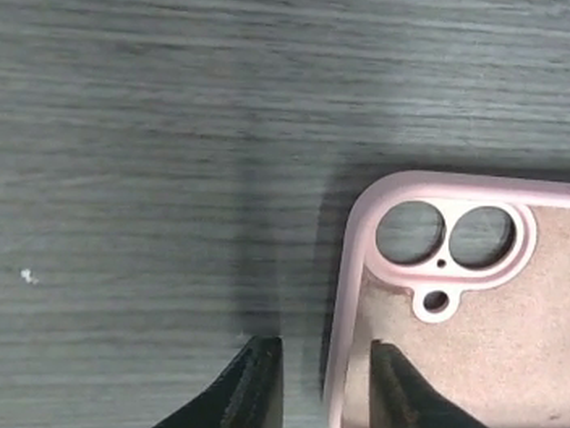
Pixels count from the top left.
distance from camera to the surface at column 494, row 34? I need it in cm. The surface at column 494, row 34 sits 13.2 cm from the camera.
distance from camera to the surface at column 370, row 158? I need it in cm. The surface at column 370, row 158 sits 14.0 cm from the camera.
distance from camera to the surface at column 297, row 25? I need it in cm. The surface at column 297, row 25 sits 12.8 cm from the camera.
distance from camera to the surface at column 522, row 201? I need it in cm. The surface at column 522, row 201 sits 14.2 cm from the camera.
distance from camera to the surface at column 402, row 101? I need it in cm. The surface at column 402, row 101 sits 13.6 cm from the camera.
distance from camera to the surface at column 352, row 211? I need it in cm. The surface at column 352, row 211 sits 14.3 cm from the camera.
